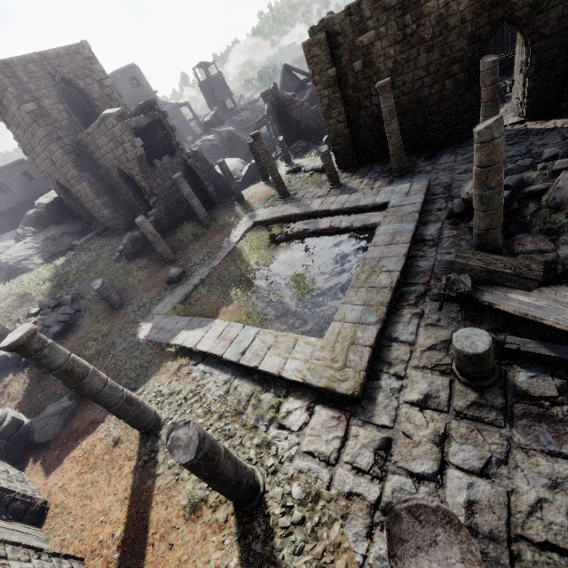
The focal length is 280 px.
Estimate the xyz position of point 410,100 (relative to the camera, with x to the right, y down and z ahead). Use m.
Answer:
(6.16, -8.92, 13.83)

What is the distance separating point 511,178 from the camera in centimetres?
841

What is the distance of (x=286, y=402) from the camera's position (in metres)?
6.54

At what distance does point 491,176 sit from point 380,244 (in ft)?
11.8

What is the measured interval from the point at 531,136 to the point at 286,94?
20.6 metres

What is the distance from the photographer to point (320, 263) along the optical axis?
35.8ft

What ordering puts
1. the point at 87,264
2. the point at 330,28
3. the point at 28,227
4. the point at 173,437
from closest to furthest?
the point at 173,437, the point at 330,28, the point at 87,264, the point at 28,227

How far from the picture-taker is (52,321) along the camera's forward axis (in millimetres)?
12922

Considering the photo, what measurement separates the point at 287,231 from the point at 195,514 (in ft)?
37.5

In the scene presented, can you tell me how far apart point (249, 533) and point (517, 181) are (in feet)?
35.6

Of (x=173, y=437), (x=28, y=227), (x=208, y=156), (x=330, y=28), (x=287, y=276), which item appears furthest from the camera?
(x=208, y=156)

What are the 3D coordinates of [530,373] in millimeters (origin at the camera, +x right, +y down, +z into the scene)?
(4333, 1569, 4996)

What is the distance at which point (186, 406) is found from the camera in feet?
24.8

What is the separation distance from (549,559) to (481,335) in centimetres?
286

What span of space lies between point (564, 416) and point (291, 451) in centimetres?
454

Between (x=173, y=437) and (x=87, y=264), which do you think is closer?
(x=173, y=437)

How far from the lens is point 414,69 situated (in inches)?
511

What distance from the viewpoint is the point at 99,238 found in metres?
19.9

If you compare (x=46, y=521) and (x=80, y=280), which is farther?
(x=80, y=280)

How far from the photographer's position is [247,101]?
169ft

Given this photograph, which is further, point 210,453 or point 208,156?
point 208,156

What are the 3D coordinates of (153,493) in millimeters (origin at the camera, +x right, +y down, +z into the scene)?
(-2737, 4388, 5938)

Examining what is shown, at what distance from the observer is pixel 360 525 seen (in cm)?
439
